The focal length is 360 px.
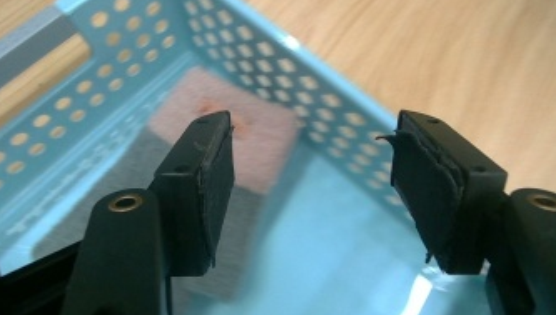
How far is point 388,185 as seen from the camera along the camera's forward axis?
0.712 ft

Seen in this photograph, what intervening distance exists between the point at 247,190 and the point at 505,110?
7.88 inches

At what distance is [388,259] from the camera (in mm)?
227

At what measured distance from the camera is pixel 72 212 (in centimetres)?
23.0

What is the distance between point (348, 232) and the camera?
23.2 centimetres

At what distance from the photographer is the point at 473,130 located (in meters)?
0.255

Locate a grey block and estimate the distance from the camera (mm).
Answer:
[127, 172], 217 mm

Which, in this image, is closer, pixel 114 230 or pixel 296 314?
pixel 114 230

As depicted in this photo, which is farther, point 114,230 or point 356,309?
point 356,309

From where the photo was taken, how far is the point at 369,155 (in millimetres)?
203

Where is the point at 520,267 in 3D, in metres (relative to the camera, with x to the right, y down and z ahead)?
(0.044, 0.020, 0.065)

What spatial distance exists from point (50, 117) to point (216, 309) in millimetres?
150

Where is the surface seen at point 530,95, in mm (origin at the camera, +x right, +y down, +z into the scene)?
(191, -47, 265)

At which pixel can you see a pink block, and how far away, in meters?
[261, 132], 0.217 meters

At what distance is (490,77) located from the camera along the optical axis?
0.270 meters

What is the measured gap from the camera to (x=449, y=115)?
259 millimetres

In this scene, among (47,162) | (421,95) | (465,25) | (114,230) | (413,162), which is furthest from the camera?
(465,25)

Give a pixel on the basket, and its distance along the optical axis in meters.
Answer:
(154,22), 0.225 meters

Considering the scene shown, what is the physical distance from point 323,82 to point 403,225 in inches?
4.44

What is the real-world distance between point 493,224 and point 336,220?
0.160m
